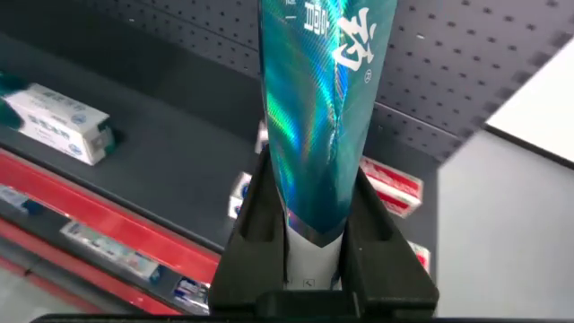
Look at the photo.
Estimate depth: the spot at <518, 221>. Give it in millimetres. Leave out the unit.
1528
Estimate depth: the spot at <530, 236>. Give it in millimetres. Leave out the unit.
1485
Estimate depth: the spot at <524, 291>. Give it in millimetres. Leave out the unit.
1305
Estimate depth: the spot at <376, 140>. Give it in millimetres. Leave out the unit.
452
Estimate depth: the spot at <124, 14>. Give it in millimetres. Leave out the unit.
511
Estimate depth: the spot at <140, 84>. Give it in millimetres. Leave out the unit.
424
